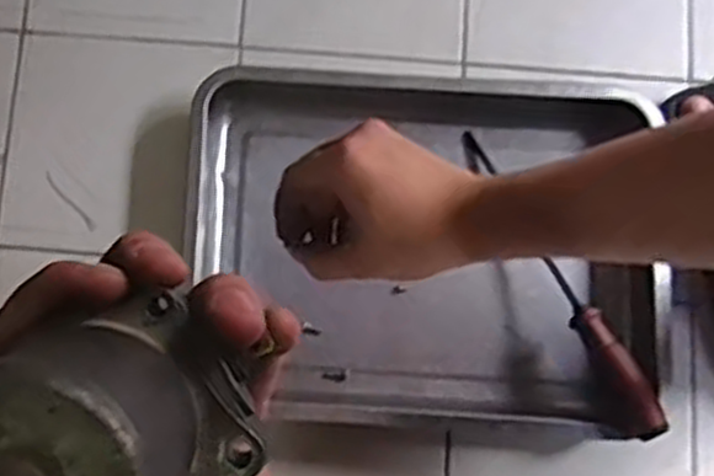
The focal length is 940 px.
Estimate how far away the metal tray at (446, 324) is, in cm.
77.9
